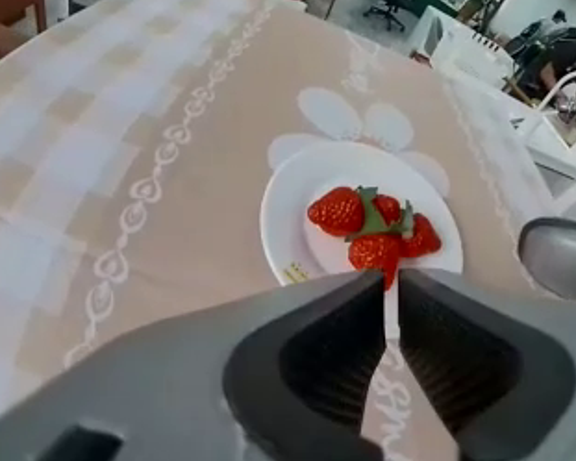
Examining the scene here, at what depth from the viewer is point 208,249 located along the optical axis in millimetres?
179

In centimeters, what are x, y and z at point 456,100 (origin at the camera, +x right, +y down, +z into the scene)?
(25.7, -19.4, 34.5)

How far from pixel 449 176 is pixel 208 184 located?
0.745 ft

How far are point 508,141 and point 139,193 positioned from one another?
0.46 m

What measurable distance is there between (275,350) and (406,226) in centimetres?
12.3

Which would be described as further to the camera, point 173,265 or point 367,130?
point 367,130

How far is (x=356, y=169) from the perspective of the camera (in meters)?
0.23

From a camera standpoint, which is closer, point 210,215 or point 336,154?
point 210,215

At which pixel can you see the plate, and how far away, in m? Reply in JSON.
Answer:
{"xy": [302, 219], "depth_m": 0.200}

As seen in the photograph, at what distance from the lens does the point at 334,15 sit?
2.69m

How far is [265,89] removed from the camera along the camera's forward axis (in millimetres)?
254

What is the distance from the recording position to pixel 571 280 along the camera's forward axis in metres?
0.08

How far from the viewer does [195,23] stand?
0.904 ft

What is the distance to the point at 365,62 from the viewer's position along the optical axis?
0.33m

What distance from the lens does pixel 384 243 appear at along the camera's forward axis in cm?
15.9

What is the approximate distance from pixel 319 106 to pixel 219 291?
192mm

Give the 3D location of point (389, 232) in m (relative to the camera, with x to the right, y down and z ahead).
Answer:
(0.060, 0.003, 0.165)

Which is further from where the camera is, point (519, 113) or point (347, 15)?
point (347, 15)
